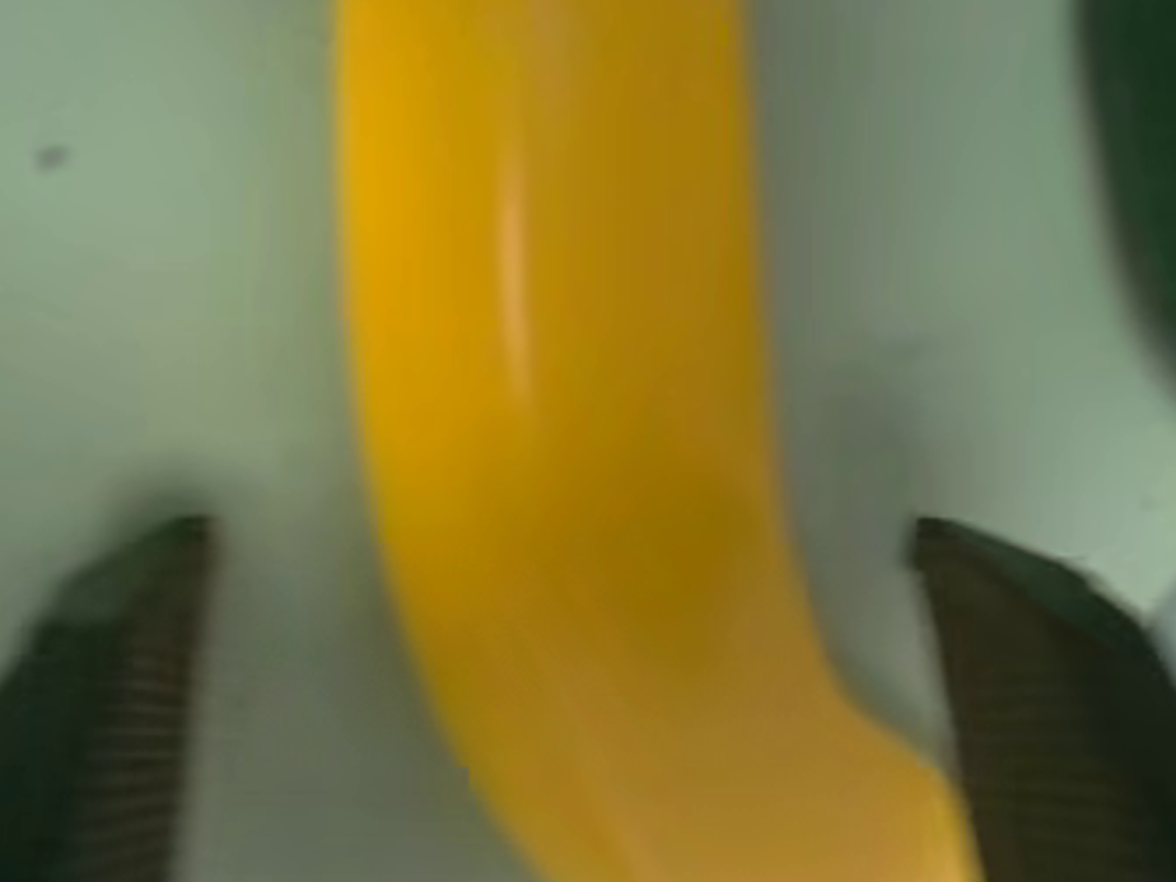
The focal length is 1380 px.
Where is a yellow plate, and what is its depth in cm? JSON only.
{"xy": [544, 82], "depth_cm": 11.1}
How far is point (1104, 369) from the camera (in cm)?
17.5
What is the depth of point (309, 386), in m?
0.132
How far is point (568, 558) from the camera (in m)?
0.121
